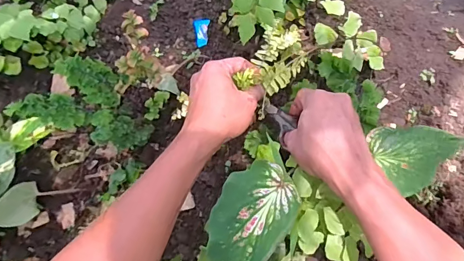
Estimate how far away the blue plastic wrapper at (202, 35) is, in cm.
60.0
